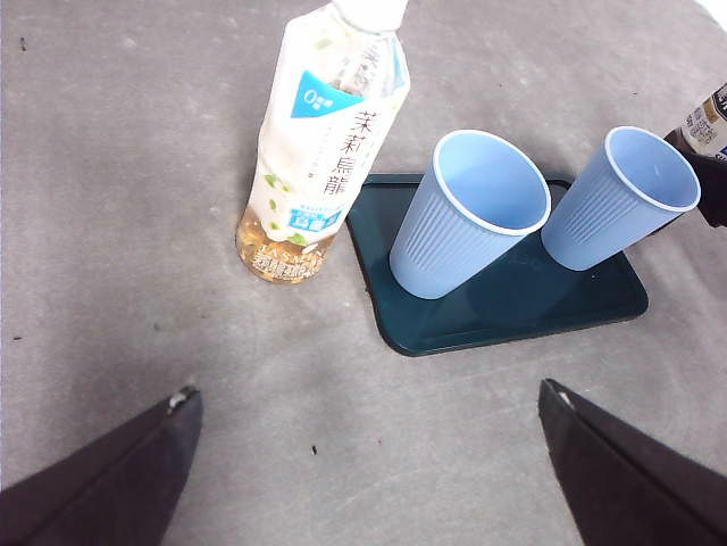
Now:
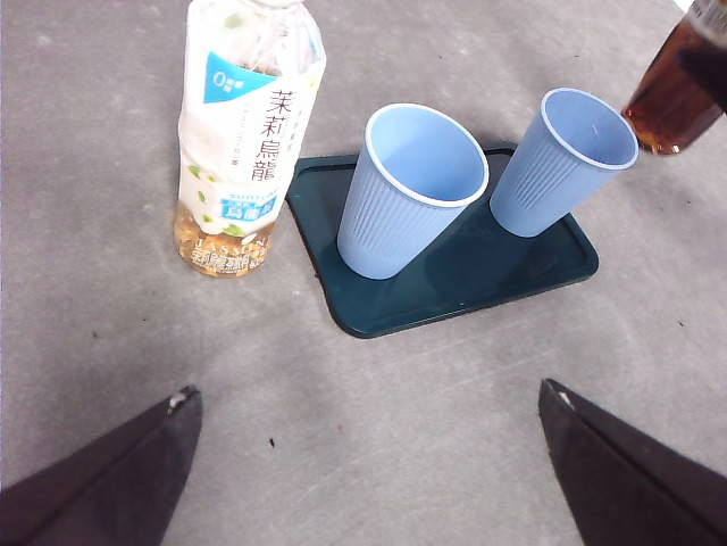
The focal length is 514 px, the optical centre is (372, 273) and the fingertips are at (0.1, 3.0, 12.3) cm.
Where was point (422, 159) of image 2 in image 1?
[485, 185]
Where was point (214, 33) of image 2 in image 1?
[305, 52]
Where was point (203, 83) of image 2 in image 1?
[293, 99]
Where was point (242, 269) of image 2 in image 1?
[298, 276]
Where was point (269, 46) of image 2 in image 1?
[357, 68]
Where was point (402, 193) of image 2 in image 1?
[464, 217]
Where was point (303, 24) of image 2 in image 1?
[392, 51]
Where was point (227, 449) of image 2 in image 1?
[272, 452]
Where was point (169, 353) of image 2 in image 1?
[224, 351]
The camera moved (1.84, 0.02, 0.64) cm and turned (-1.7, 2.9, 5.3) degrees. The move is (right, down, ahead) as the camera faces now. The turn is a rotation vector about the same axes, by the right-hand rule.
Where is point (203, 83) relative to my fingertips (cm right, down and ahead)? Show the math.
Match in image 1: (293, 99)
Lens distortion: small
Without the rotation = (293, 99) rotated by (1.7, -2.9, -5.3) degrees = (248, 89)
Shift in x = 248 - 203 = 45 px
Pixels from centre = 248 - 372 = -124 px
Depth = (focal length · move right - pixels from centre · move ahead) / shift = (514 · 1.84 - (-124) · 0.64) / 45 = (945.76 - (-79.36)) / 45 = 1025.12 / 45 = 22.8 cm
Right of the camera = (x - centre x) · depth / focal length = (203 - 372) · 22.8 / 514 = -7.5 cm
Down from the camera = (y - centre y) · depth / focal length = (83 - 273) · 22.8 / 514 = -8.4 cm
Offset = (right, down, depth) - fingertips = (-7.5, -8.4, 22.8) - (0.1, 3.0, 12.3) = (-7.6, -11.4, 10.5) cm
Between the fingers? no
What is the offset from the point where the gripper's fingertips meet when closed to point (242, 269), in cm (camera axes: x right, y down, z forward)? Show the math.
Match in image 1: (298, 276)
Lens distortion: small
Without the rotation = (298, 276) rotated by (1.7, -2.9, -5.3) degrees = (271, 269)
Shift in x = 271 - 242 = 29 px
Pixels from centre = 271 - 372 = -101 px
Depth = (focal length · move right - pixels from centre · move ahead) / shift = (514 · 1.84 - (-101) · 0.64) / 29 = (945.76 - (-64.64)) / 29 = 1010.4 / 29 = 34.8 cm
Right of the camera = (x - centre x) · depth / focal length = (242 - 372) · 34.8 / 514 = -8.8 cm
Down from the camera = (y - centre y) · depth / focal length = (269 - 273) · 34.8 / 514 = -0.3 cm
Offset = (right, down, depth) - fingertips = (-8.8, -0.3, 34.8) - (0.1, 3.0, 12.3) = (-8.9, -3.3, 22.5) cm
Between the fingers? no
